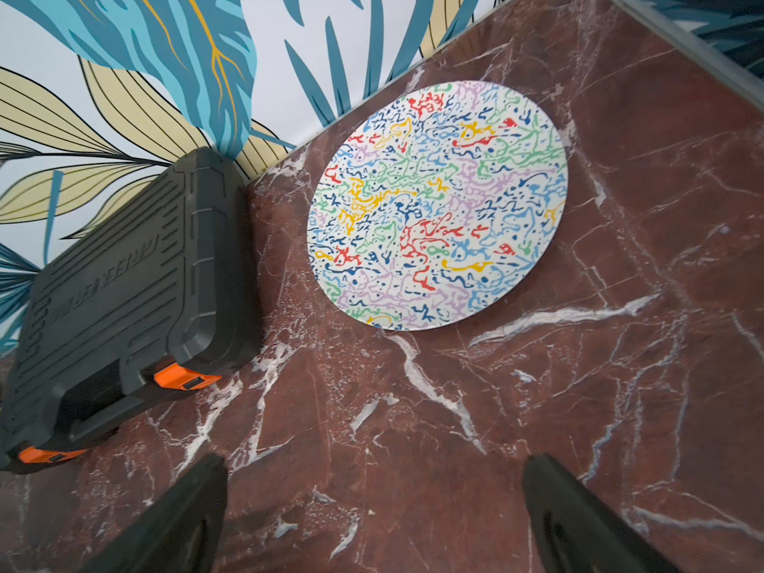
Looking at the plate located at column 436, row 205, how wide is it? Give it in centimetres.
My estimate is 25.3 centimetres.
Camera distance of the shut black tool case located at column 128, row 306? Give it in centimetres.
Looks like 36.7 centimetres.
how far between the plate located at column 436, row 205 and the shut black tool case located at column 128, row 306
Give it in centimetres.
Close to 34.8 centimetres.
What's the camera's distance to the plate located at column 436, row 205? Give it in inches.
Maybe 12.8 inches.
